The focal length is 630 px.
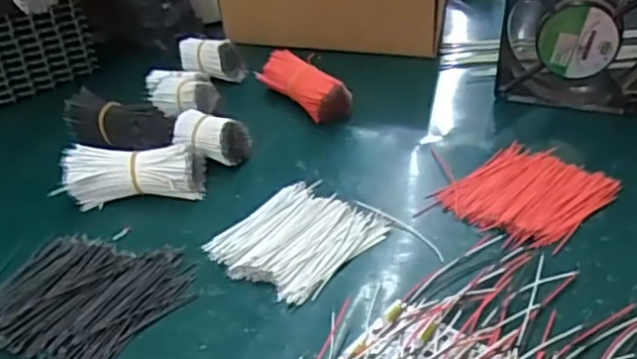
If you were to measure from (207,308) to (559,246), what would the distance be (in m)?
0.227

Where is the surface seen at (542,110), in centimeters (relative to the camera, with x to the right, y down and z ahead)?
(19.4, -5.9, 54.0)

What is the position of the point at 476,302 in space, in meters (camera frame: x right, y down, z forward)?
(0.093, 0.073, 0.361)

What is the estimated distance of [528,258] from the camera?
15.27 inches

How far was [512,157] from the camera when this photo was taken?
47.4 centimetres

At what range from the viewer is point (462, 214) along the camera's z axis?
430 millimetres

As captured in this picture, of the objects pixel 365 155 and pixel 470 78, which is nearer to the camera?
pixel 365 155

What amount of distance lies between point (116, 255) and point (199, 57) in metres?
0.250

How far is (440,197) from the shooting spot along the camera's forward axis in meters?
0.446

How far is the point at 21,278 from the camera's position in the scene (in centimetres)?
39.7

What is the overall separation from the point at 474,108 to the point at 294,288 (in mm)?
254

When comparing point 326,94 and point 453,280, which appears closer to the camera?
point 453,280

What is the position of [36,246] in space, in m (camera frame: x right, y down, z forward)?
(-0.186, 0.045, 0.423)

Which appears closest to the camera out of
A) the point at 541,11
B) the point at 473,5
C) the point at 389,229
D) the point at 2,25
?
the point at 389,229

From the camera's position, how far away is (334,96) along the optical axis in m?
0.525

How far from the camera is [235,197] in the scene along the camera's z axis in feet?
1.525

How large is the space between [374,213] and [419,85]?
237 millimetres

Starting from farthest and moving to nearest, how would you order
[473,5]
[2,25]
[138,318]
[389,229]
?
[473,5] > [2,25] > [389,229] > [138,318]

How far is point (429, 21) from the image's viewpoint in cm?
59.4

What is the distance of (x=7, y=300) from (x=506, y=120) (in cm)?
40.0

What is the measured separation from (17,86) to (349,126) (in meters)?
0.299

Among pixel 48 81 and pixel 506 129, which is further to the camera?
pixel 48 81

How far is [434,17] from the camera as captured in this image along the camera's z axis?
590 mm
